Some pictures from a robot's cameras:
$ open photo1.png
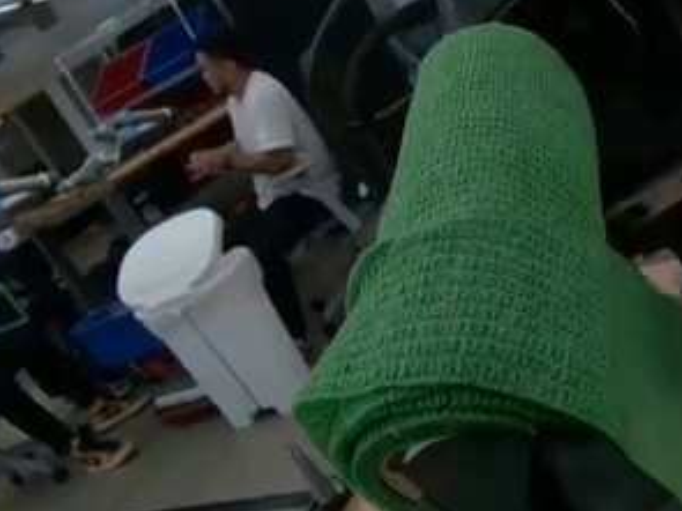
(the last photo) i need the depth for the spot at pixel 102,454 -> 341 centimetres
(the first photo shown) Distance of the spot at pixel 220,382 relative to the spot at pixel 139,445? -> 72 centimetres
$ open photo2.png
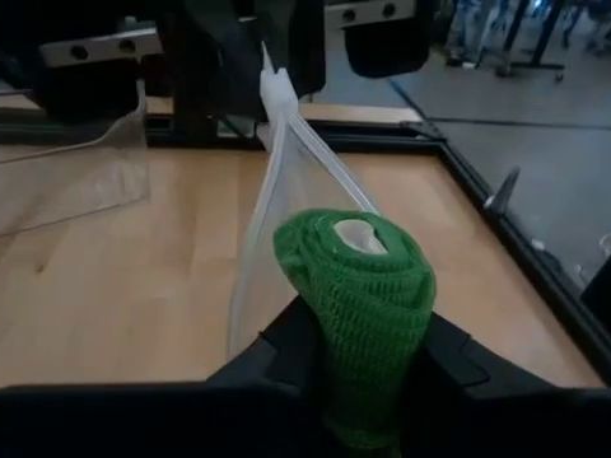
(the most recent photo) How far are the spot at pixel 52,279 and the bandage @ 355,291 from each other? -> 37 centimetres
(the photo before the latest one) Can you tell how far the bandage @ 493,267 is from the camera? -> 11 centimetres
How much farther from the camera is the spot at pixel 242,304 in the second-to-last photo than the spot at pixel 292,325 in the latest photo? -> 264 centimetres
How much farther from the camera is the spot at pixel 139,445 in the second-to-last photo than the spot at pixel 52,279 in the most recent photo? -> 297 centimetres
